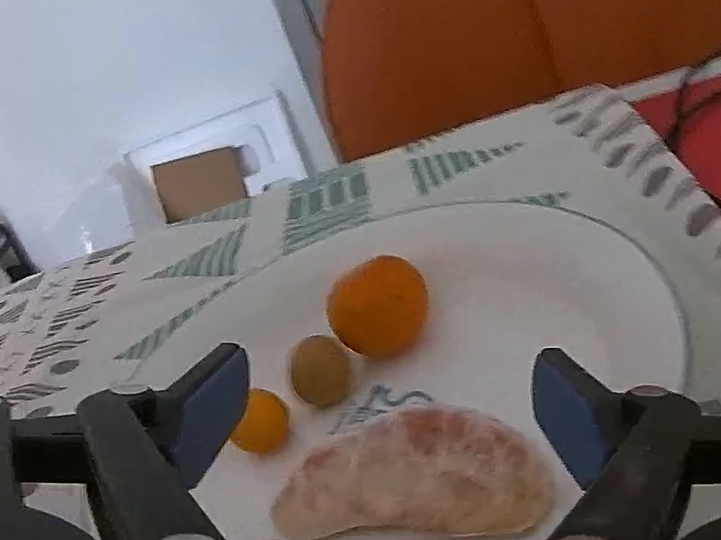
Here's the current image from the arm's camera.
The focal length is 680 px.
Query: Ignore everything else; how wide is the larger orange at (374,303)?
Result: Roughly 40 mm.
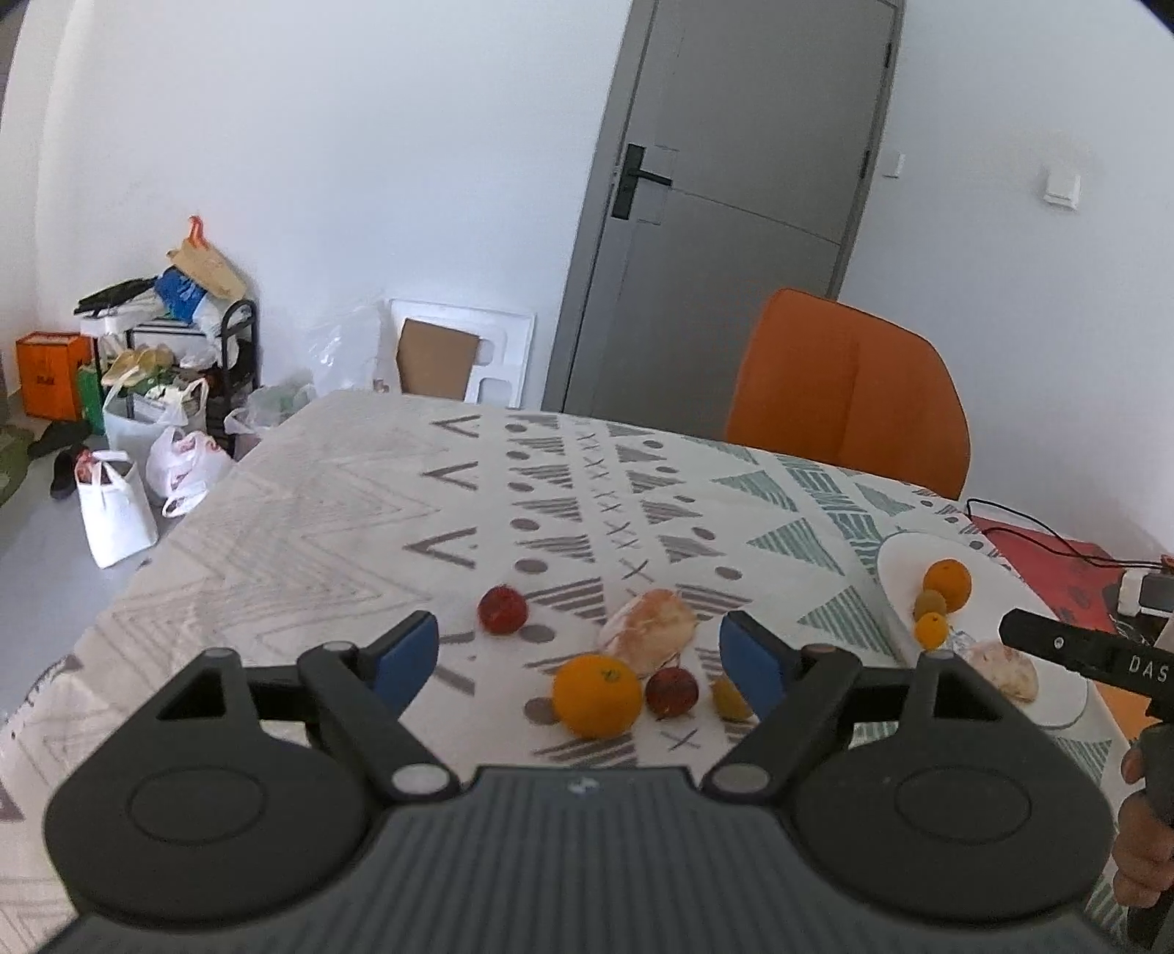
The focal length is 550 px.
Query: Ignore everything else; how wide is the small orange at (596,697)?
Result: Roughly 39 mm.
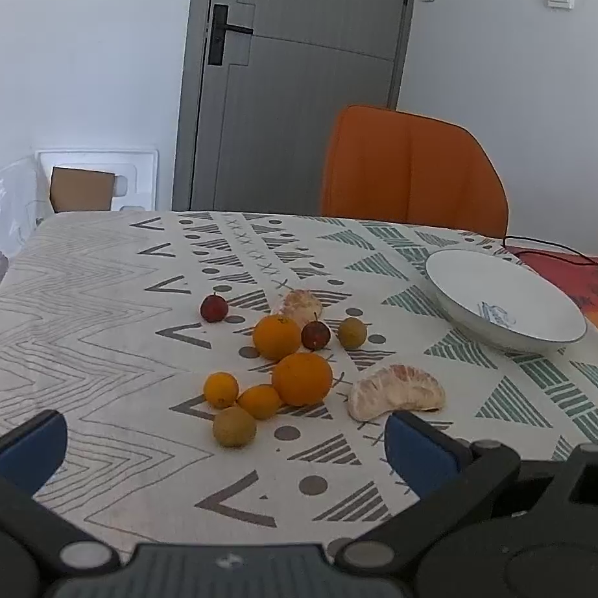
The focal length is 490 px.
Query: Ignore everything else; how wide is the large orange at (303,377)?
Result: Roughly 43 mm.
